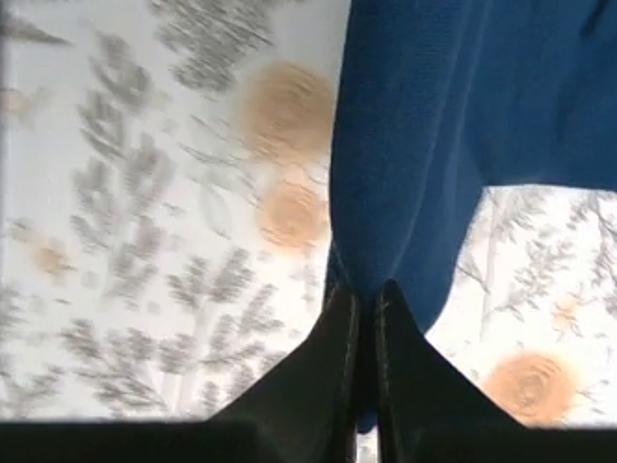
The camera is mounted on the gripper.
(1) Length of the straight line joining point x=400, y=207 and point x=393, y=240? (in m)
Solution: 0.007 m
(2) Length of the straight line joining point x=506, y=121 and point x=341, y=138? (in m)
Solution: 0.173 m
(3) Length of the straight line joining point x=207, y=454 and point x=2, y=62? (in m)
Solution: 0.281 m
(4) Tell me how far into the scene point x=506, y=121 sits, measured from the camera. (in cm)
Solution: 29.2 cm
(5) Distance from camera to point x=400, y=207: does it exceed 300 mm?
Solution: no
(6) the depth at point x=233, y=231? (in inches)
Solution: 12.1 in
